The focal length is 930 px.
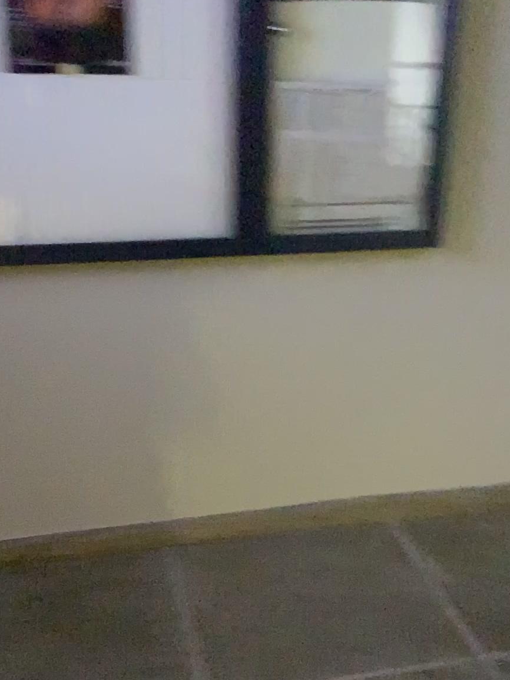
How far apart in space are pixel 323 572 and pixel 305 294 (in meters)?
0.78

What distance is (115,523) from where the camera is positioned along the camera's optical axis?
270 cm

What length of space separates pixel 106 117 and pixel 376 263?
83 cm

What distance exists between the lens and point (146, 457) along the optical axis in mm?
2653

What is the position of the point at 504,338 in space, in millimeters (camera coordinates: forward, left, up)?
(2799, -752, 4)

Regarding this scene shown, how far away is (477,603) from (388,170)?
3.85 ft

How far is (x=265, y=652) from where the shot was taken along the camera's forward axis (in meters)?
2.28

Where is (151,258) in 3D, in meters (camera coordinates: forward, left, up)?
(2.45, 0.27, 0.21)

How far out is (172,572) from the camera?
259 centimetres

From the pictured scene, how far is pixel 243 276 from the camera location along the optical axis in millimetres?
2537

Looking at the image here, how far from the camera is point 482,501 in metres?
2.92

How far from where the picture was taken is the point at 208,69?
2.30 metres

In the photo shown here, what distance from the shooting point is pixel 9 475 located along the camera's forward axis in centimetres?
257

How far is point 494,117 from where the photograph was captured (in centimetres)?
255

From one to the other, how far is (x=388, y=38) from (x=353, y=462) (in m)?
1.23

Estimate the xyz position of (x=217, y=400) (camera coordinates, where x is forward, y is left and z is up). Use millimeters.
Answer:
(2644, 107, -170)
